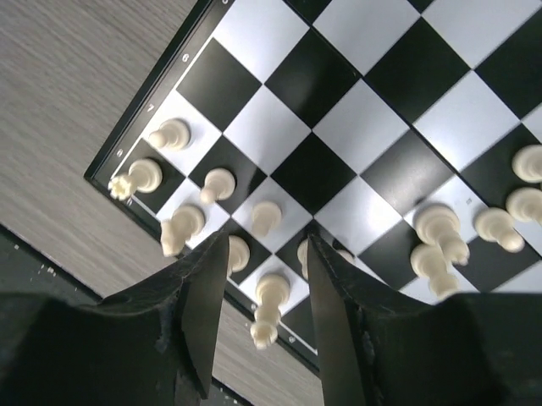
Operator: Report the depth value at the board. (Unit: cm) Format: JSON
Robot: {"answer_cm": 15.2}
Operator: Measure the width of the pawn located at 494,223 from the image. (Unit: cm) Format: JSON
Robot: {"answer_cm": 2.1}
Operator: Kindly provide the distance between the board located at 354,113 and the pawn located at 494,223. (Unit: cm) Format: JSON
Robot: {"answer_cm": 8.1}
